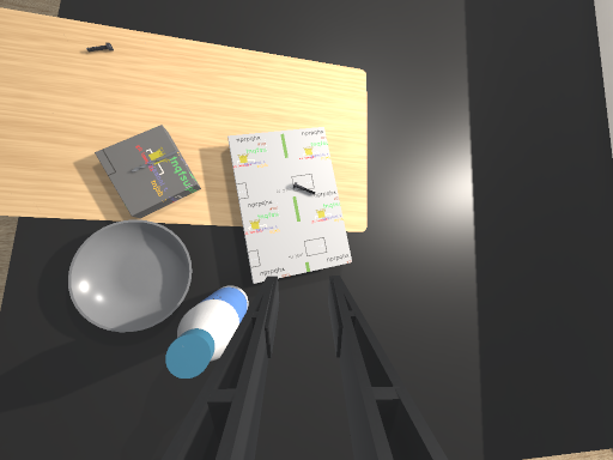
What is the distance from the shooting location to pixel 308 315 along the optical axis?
33.5 cm

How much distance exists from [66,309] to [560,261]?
2.665 feet

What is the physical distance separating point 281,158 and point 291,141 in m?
0.03

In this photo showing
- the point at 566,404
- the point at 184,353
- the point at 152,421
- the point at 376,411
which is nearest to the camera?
the point at 376,411

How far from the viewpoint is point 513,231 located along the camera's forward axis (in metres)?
0.41

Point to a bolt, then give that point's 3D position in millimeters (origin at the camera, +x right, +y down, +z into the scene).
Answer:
(101, 48), at (-297, -263, 319)

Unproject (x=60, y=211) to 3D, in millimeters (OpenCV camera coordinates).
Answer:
(-329, -25, 294)

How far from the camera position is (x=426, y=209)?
38.7 cm

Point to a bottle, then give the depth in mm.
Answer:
[206, 322], 184 mm

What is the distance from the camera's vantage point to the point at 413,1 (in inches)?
16.95

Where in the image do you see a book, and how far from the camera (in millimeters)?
[284, 210], 316 millimeters

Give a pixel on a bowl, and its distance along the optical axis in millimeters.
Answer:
(129, 276), 297 millimeters

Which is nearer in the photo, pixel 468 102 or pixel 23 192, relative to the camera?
pixel 23 192

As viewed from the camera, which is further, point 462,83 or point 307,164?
point 462,83

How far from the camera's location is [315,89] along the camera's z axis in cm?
37.5

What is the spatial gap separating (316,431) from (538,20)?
910 mm

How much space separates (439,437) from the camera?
0.35m

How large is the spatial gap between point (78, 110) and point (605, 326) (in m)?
0.97

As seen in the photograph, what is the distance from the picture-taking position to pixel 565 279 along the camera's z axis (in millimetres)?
421

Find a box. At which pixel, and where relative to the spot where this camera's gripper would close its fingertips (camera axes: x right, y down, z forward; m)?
(151, 179), offset (-0.207, -0.100, 0.180)

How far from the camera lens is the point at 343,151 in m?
0.37

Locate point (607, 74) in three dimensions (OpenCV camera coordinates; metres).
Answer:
(0.669, -0.345, 0.490)
